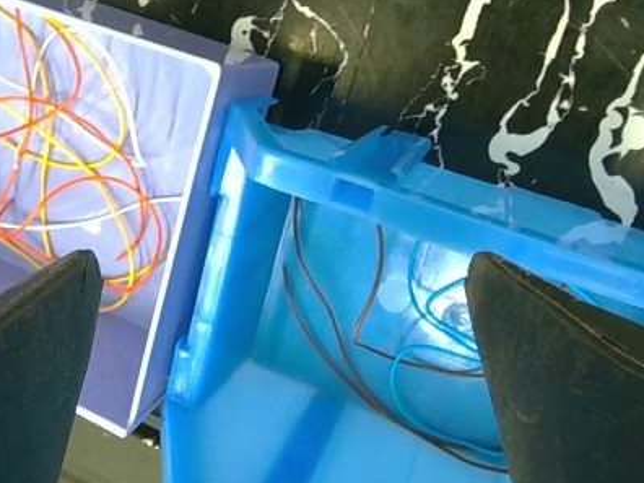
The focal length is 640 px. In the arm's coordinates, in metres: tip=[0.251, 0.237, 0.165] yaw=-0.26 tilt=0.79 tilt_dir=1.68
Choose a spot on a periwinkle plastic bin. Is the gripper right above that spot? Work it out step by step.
Periwinkle plastic bin: pixel (182, 77)
Going straight down, the gripper lands at: (402, 178)
Error right in the picture ≈ -0.105 m
Error up in the picture ≈ 0.046 m
Picture right, in the arm's axes = (cos(yaw), sin(yaw)) = (cos(-0.26), sin(-0.26)) = (0.966, -0.257)
Picture up, in the arm's axes = (-sin(yaw), cos(yaw)) = (0.257, 0.966)
Move = error right × picture right + error up × picture up = -0.105 × (0.966, -0.257) + 0.046 × (0.257, 0.966) = (-0.090, 0.071) m
Goal = tip + move = (0.251, 0.237) + (-0.090, 0.071) = (0.161, 0.308) m
Distance to move = √((-0.090)² + 0.071²) = 0.115 m
Lined up (within 0.02 m)? 0.115 ≥ 0.02, so no
